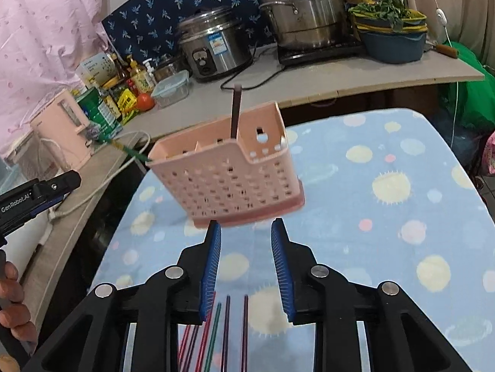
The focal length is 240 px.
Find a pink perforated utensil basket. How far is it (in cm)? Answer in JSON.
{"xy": [240, 180], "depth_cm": 30.1}
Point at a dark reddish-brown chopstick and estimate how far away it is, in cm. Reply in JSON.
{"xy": [244, 321], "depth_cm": 23.7}
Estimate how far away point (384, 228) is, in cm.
25.7
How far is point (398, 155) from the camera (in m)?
0.334
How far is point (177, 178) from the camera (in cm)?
30.7
